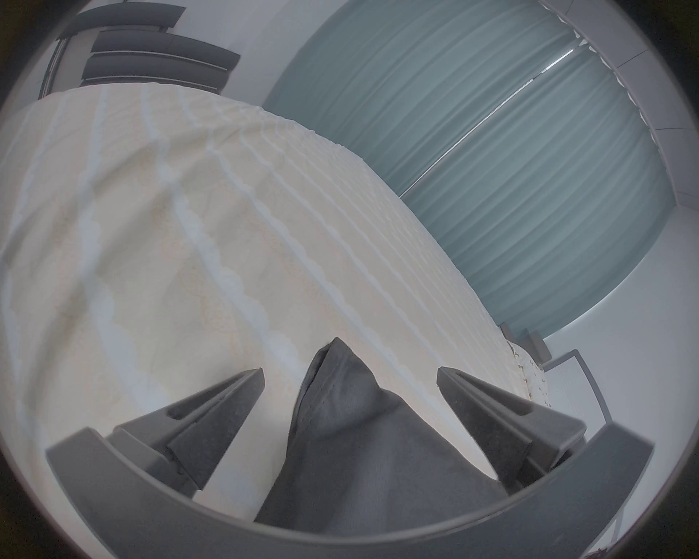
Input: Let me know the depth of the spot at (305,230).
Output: Around 20.9 centimeters.
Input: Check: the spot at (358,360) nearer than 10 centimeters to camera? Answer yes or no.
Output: No.
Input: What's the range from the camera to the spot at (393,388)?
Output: Around 16.1 centimeters.
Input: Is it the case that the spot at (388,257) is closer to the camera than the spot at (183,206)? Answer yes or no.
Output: No.
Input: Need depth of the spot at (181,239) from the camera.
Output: Around 10.3 centimeters.
